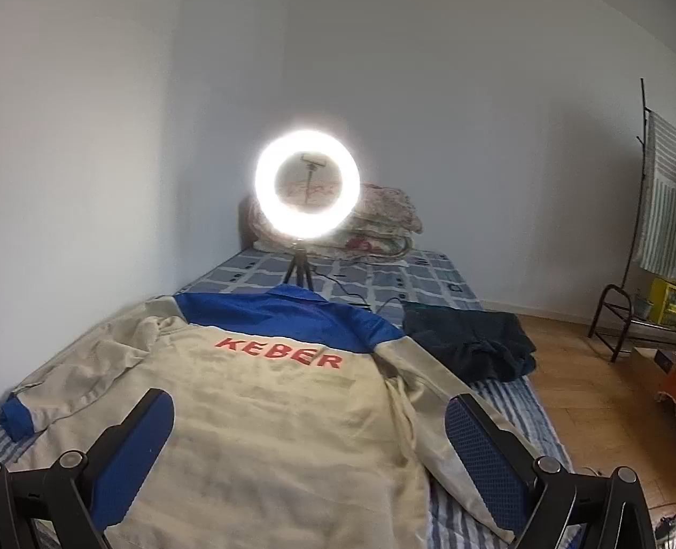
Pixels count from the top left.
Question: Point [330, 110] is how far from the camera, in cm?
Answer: 175.4

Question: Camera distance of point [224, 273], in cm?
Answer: 118.9

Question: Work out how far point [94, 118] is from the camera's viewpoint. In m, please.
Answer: 0.511

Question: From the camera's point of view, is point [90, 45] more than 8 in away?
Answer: Yes

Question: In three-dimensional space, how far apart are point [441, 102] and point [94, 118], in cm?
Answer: 178.1

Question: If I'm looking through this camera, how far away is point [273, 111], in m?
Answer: 1.658

